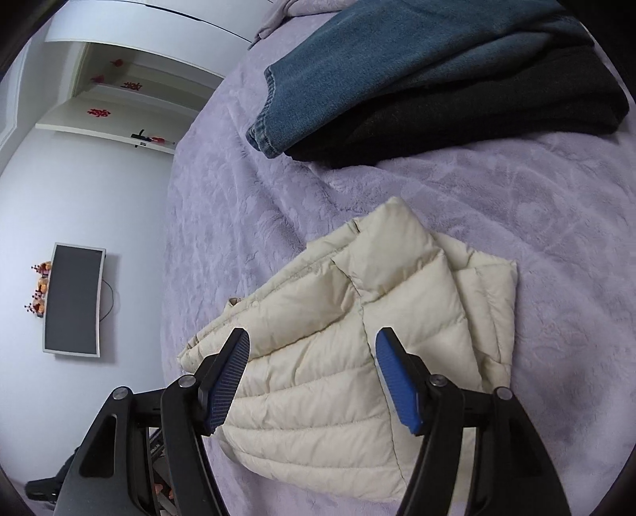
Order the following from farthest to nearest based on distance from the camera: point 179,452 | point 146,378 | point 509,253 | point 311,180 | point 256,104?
1. point 146,378
2. point 256,104
3. point 311,180
4. point 509,253
5. point 179,452

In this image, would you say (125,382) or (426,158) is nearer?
(426,158)

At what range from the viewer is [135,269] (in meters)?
1.323

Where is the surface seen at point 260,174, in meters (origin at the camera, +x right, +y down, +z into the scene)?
(-0.093, -0.175, 0.415)

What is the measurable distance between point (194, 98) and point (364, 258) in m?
3.470

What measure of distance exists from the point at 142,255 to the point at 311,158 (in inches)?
63.55

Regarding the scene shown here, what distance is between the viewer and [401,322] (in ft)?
0.506

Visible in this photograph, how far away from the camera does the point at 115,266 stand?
3.986 ft

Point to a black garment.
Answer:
(497, 119)

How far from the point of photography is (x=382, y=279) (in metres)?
0.168

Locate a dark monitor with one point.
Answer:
[74,300]

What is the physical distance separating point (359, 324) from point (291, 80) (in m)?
0.297

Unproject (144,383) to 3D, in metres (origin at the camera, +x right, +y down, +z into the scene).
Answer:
(-1.024, 0.697, 1.110)

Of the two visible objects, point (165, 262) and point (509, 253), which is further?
point (165, 262)

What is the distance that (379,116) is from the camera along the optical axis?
198mm

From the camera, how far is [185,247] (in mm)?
715

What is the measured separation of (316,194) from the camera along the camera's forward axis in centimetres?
29.7

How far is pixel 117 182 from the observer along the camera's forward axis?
1338mm

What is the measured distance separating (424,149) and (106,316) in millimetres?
1674
